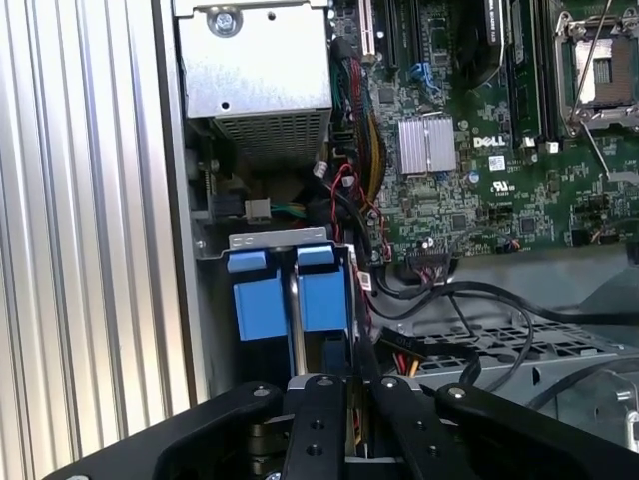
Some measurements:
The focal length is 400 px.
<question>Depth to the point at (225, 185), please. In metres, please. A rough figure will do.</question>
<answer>Estimated at 0.21 metres.</answer>
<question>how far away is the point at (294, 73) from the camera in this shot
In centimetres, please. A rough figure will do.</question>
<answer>Depth: 17 centimetres.</answer>
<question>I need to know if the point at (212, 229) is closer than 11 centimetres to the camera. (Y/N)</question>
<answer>N</answer>
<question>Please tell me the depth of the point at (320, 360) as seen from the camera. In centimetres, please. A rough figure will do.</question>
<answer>I'd say 19 centimetres.</answer>
